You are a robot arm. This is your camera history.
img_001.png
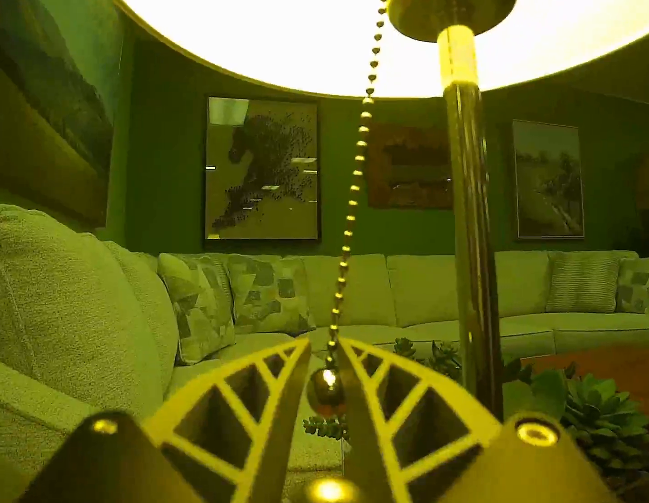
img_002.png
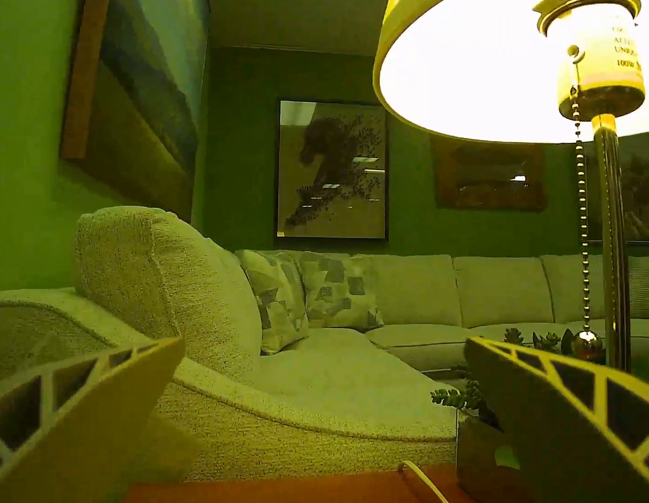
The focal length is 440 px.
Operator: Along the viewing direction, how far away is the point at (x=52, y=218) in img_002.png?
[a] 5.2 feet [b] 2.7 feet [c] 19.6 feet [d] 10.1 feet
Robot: b
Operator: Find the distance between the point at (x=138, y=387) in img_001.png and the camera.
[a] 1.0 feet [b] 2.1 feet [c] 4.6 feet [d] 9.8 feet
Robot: b
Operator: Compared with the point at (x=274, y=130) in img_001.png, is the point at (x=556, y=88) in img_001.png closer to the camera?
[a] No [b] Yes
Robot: a
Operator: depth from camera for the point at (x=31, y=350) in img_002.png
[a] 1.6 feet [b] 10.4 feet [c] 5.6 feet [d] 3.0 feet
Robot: a
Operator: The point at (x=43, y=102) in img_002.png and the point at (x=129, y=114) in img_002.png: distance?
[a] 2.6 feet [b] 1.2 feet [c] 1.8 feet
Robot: b
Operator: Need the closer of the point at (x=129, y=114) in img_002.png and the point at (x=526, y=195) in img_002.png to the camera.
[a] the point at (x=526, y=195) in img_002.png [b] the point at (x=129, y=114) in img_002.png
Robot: b
